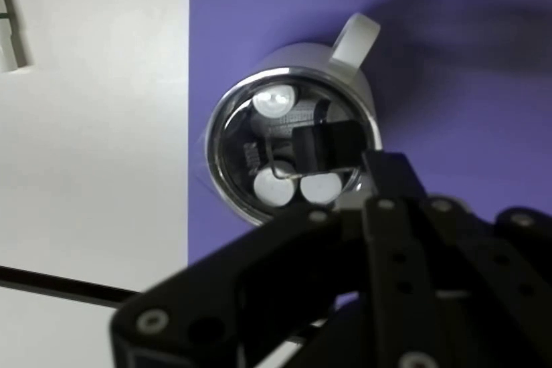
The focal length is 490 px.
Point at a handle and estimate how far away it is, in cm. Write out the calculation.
Position in the image: (359, 32)
Opposite edges: (338, 37), (366, 55)
Size in the image = sqrt((366 - 338)^2 + (55 - 37)^2) = 33 px
Physical size ≈ 1.6 cm
Distance from the camera = focal length * physical size / size in the image = 490 * 1.6 / 33 = 23.8 cm
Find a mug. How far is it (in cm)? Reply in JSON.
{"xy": [312, 69], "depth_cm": 22.3}
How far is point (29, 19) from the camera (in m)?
0.332
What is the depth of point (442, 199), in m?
0.130
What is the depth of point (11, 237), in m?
0.387
